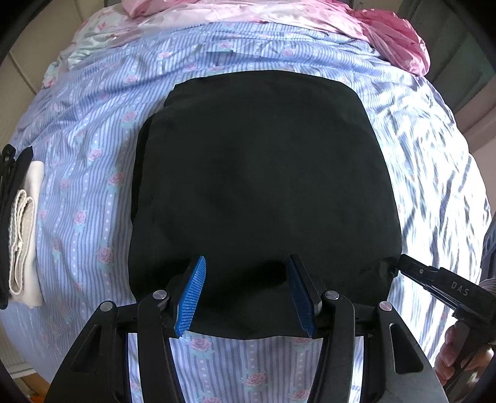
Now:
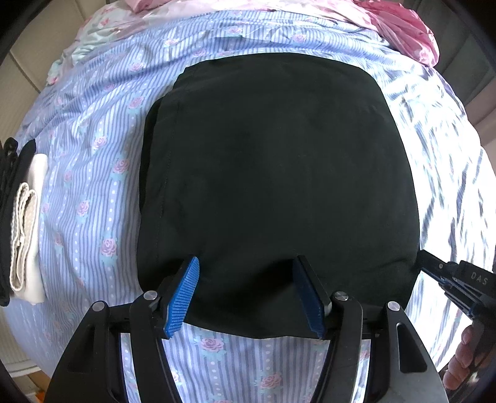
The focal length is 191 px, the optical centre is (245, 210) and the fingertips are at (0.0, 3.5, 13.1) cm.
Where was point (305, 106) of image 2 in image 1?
[287, 121]
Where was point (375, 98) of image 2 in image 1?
[356, 113]
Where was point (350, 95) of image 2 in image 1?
[332, 110]
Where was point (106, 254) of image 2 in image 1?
[103, 261]
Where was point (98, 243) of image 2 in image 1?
[95, 251]
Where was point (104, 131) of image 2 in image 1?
[99, 143]
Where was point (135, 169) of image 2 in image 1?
[129, 182]
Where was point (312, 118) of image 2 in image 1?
[294, 133]
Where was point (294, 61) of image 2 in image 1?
[280, 78]
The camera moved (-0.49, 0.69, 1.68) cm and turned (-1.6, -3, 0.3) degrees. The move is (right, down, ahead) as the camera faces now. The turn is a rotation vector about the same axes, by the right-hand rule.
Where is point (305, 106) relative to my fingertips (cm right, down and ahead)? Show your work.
Match in image 1: (287, 121)
Lens distortion: too large to triangulate
Depth: about 13.8 cm
Right of the camera: about 5.1 cm
Down from the camera: about -8.8 cm
Offset = (right, down, depth) - fingertips = (5.1, -8.8, 13.8) - (0.0, 3.5, 13.1) = (5.1, -12.3, 0.7) cm
Between the fingers? no
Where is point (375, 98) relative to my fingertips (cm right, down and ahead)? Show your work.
Match in image 1: (356, 113)
Lens distortion: too large to triangulate
Depth: about 15.4 cm
Right of the camera: about 15.1 cm
Down from the camera: about -13.1 cm
Offset = (right, down, depth) - fingertips = (15.1, -13.1, 15.4) - (0.0, 3.5, 13.1) = (15.1, -16.6, 2.3) cm
Between the fingers? no
